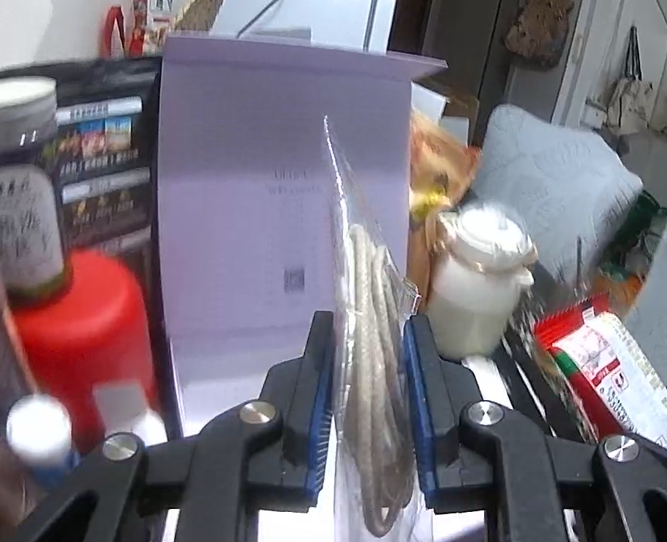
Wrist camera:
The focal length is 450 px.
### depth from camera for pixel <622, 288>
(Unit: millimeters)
About 1398 millimetres

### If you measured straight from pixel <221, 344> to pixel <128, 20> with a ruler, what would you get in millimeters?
About 638 millimetres

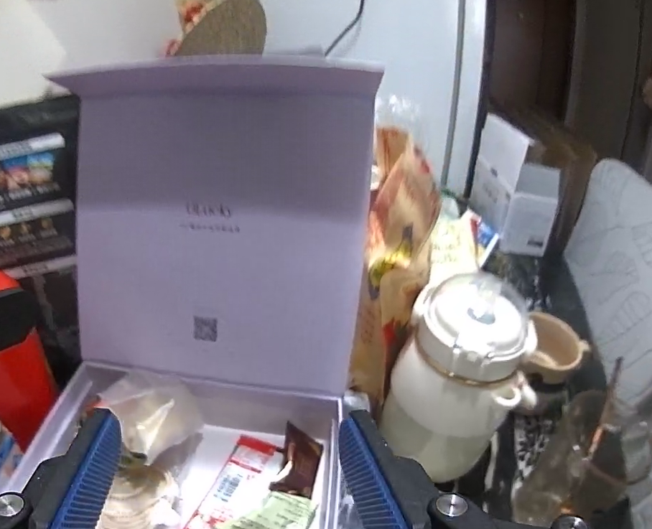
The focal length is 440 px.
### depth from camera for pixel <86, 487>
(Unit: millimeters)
About 79 millimetres

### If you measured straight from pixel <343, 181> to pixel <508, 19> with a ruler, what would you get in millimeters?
About 3660 millimetres

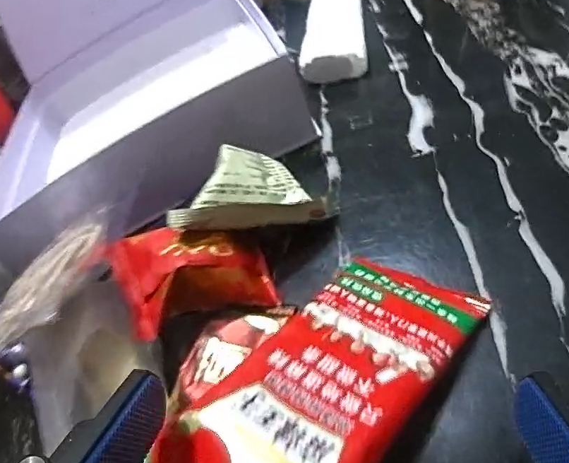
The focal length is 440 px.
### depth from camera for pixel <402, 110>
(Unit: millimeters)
About 239 millimetres

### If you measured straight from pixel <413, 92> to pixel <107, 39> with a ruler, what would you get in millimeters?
About 293 millimetres

